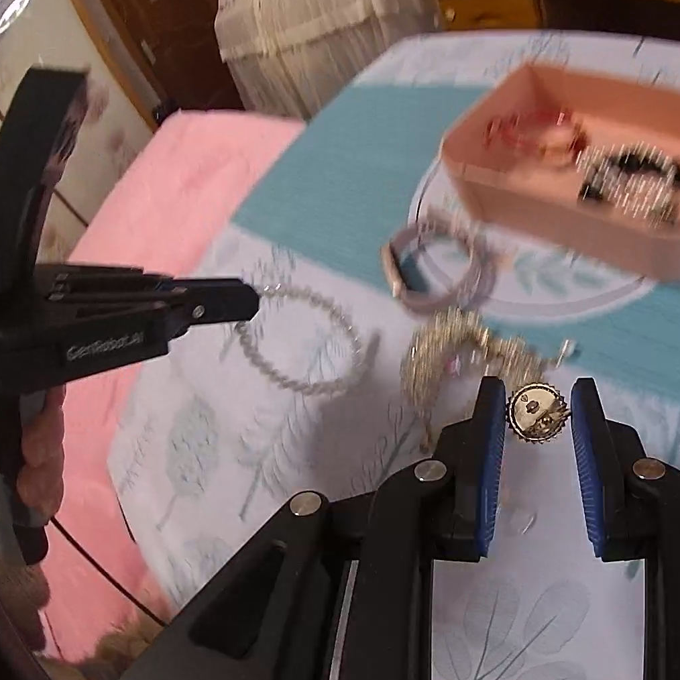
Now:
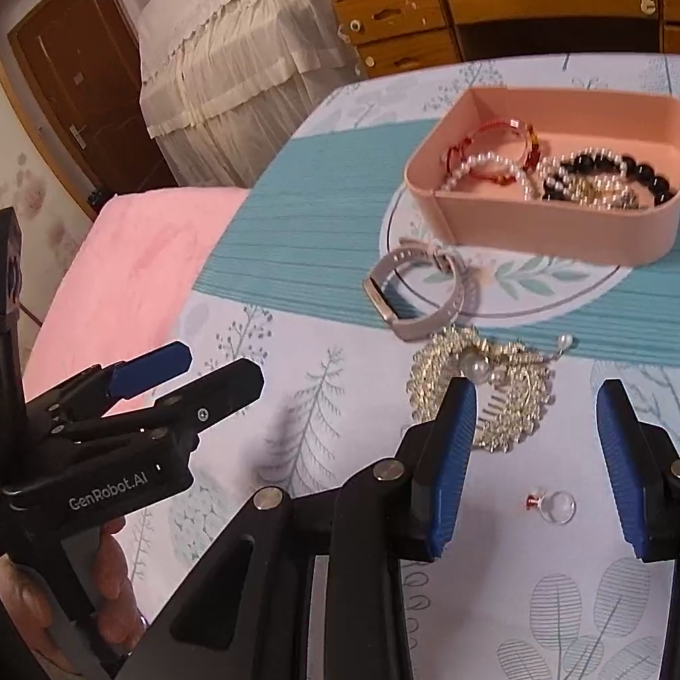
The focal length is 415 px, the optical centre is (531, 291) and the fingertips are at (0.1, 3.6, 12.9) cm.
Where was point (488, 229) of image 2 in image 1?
[517, 214]
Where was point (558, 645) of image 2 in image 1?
[484, 644]
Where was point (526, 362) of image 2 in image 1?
[523, 361]
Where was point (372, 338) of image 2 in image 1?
[380, 306]
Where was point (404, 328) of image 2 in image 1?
[411, 302]
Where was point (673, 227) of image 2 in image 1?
out of view
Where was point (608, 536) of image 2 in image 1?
[559, 554]
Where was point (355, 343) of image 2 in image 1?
[364, 307]
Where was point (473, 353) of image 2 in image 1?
[473, 341]
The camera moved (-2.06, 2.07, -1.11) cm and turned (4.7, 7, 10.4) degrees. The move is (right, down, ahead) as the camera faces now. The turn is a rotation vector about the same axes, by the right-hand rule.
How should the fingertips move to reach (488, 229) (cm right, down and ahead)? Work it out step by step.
In image 1: (517, 214)
Lens distortion: small
Corrected for the turn = (517, 214) rotated by (-4.7, -7, -10.4) degrees = (456, 256)
Shift in x = 456 - 488 = -32 px
Pixels from centre = 456 - 531 = -75 px
Depth = (focal length * move right - pixels from centre * move ahead) / shift = (415 * (-2.06) - (-75) * (-1.11)) / (-32) = (-854.9 - 83.25) / (-32) = -938.15 / (-32) = 29.3 cm
Right of the camera = (x - centre x) * depth / focal length = (488 - 531) * 29.3 / 415 = -3.0 cm
Down from the camera = (y - centre y) * depth / focal length = (229 - 291) * 29.3 / 415 = -4.4 cm
Offset = (right, down, depth) - fingertips = (-3.0, -4.4, 29.3) - (0.1, 3.6, 12.9) = (-3.1, -8.0, 16.4) cm
Would the fingertips close on that exact spot? no
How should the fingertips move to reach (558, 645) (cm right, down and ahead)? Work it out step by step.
In image 1: (484, 644)
Lens distortion: too large to triangulate
Estimated depth ≈ 14.2 cm
Right of the camera ≈ 1.3 cm
Down from the camera ≈ 16.8 cm
Offset = (right, down, depth) - fingertips = (1.3, 16.8, 14.2) - (0.1, 3.6, 12.9) = (1.2, 13.2, 1.3) cm
Would the fingertips close on that exact spot? no
